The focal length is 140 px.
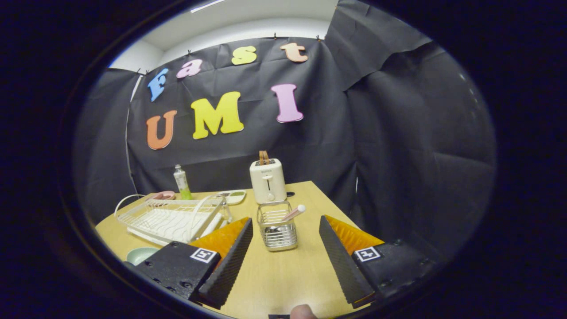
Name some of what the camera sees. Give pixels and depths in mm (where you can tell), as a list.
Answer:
- white toaster (267, 180): 502 mm
- small wire basket (277, 230)
- small tray (234, 196): 602 mm
- pink dish (163, 195)
- white dish rack (170, 218)
- pale green plate (141, 255)

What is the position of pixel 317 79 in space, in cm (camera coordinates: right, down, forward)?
(21.4, -69.1, 84.5)

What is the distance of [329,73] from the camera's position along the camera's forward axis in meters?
0.84

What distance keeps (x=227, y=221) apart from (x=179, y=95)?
3.394 feet

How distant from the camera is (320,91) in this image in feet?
2.82

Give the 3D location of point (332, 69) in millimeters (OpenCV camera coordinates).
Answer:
(341, -823, 826)

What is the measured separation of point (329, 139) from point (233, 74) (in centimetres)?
85.7

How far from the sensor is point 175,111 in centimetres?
70.0

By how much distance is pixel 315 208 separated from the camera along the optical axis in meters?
0.42

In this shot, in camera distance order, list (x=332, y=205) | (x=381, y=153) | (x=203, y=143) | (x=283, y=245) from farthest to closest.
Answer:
(x=203, y=143), (x=381, y=153), (x=332, y=205), (x=283, y=245)

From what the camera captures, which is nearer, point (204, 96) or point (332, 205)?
point (332, 205)

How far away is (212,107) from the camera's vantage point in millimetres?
759

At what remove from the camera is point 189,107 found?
0.72m

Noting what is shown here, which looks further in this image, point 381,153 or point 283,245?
point 381,153

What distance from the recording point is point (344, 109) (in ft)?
2.84

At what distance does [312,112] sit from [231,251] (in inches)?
36.74

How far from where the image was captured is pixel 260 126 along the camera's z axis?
0.82 metres

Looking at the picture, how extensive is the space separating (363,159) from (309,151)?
14.14 inches
